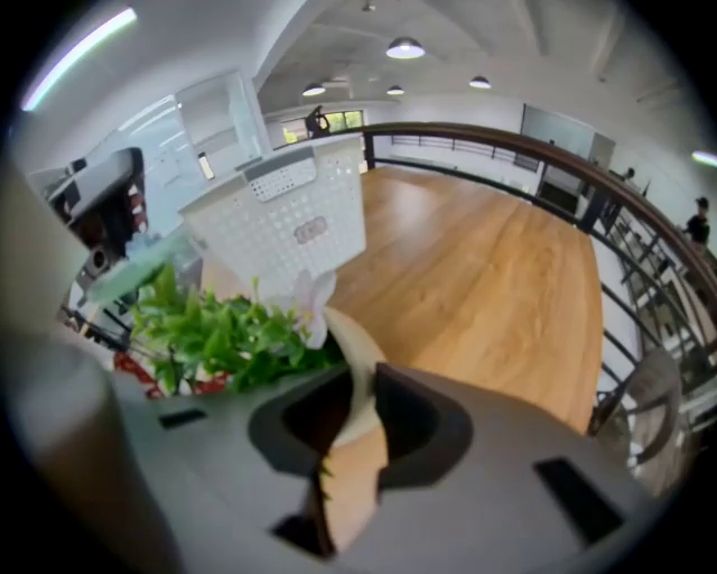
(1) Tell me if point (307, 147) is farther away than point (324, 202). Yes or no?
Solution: No.
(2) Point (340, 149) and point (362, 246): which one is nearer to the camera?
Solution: point (340, 149)
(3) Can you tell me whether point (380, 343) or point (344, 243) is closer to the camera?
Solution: point (380, 343)
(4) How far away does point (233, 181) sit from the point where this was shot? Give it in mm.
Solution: 163
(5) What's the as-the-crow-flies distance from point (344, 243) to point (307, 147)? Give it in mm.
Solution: 176
